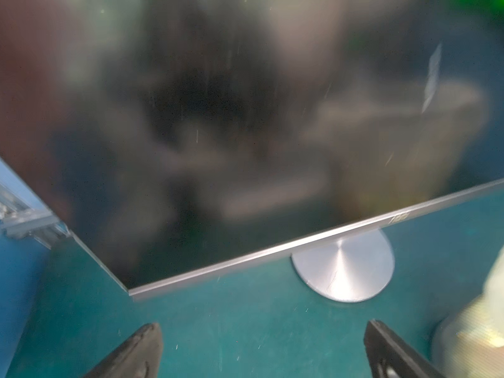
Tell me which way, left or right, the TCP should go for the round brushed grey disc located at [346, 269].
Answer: From what I can see, right.
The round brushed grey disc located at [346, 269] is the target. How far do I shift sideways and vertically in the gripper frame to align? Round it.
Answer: It's 15 centimeters right and 19 centimeters down.
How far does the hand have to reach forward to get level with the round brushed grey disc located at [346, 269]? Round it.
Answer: Roughly 23 centimeters.
